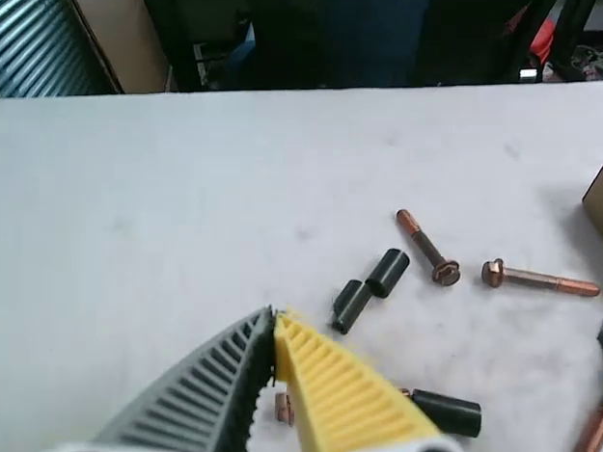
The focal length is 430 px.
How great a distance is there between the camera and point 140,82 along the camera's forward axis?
1099mm

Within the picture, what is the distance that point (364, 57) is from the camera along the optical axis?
48.0 centimetres

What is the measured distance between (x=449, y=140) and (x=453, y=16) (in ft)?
0.87

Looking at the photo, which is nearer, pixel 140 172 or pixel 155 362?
pixel 155 362

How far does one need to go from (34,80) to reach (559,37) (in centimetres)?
210.7

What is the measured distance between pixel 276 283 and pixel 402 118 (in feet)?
0.76

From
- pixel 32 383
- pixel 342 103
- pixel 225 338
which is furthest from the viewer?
pixel 342 103

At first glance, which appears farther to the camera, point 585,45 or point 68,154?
point 585,45

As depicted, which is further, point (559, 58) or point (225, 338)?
point (559, 58)

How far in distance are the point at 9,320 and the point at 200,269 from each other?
127mm

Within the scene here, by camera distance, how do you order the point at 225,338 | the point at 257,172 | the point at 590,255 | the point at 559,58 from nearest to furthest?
the point at 225,338 → the point at 590,255 → the point at 257,172 → the point at 559,58

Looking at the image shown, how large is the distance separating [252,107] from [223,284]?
0.765 feet

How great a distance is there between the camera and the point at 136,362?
0.27m

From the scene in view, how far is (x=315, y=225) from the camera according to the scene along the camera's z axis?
0.34 meters

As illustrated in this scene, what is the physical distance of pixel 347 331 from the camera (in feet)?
0.88

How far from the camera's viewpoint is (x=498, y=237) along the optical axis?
0.32m

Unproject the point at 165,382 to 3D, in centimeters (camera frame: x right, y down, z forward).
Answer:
(-2.8, 3.2, 8.9)

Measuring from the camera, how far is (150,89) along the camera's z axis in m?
1.15

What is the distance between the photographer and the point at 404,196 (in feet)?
1.17

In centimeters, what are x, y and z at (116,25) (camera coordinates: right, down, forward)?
(-42.6, -46.1, 100.7)

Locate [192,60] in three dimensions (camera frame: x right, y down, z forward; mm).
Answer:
(-339, -515, 1359)

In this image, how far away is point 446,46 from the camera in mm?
614

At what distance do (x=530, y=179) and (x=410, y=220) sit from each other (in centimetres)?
12.2
